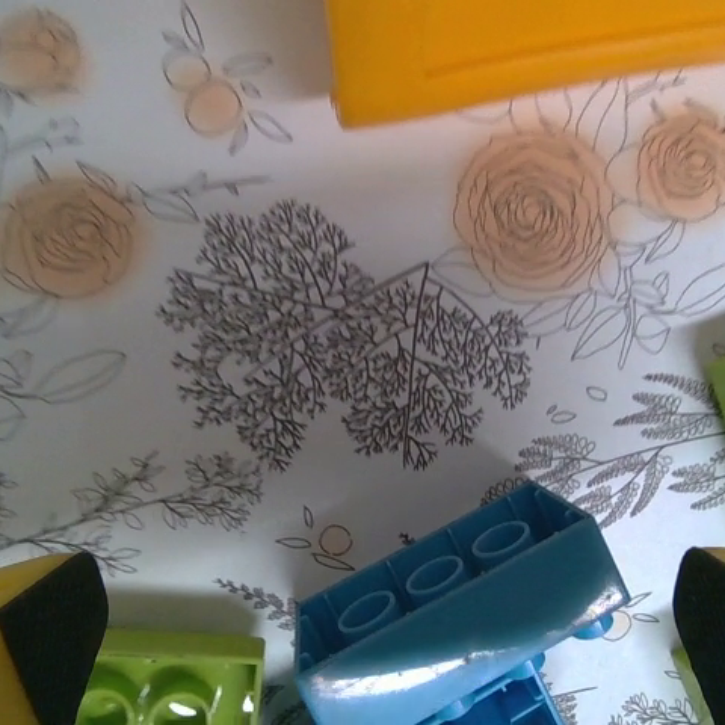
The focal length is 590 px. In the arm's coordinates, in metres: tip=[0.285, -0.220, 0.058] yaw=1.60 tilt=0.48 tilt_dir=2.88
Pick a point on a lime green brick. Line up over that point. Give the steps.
Lime green brick: at (154, 678)
Spot straight below the gripper: (359, 513)
Gap right in the picture ≈ -0.046 m
Gap up in the picture ≈ -0.032 m
Picture right, in the arm's axes = (cos(yaw), sin(yaw)) = (cos(1.60), sin(1.60)) = (-0.029, 1.000)
Picture up, in the arm's axes = (-sin(yaw), cos(yaw)) = (-1.000, -0.029)
Move = gap right · picture right + gap up · picture up = -0.046 · (-0.029, 1.000) + (-0.032) · (-1.000, -0.029) = (0.033, -0.045) m
Target = tip + move = (0.285, -0.220) + (0.033, -0.045) = (0.318, -0.265) m
Length of the move = √(0.033² + (-0.045)²) = 0.056 m
Already lined up (within 0.02 m)? 0.056 ≥ 0.02, so no
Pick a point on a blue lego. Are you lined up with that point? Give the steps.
Blue lego: at (440, 630)
Spot straight below the gripper: (359, 513)
Gap right in the picture ≈ 0.011 m
Gap up in the picture ≈ -0.013 m
Picture right, in the arm's axes = (cos(yaw), sin(yaw)) = (cos(1.60), sin(1.60)) = (-0.029, 1.000)
Picture up, in the arm's axes = (-sin(yaw), cos(yaw)) = (-1.000, -0.029)
Move = gap right · picture right + gap up · picture up = 0.011 · (-0.029, 1.000) + (-0.013) · (-1.000, -0.029) = (0.013, 0.011) m
Target = tip + move = (0.285, -0.220) + (0.013, 0.011) = (0.298, -0.209) m
Length of the move = √(0.013² + 0.011²) = 0.017 m
Lined up (within 0.02 m)? 0.017 < 0.02, so yes
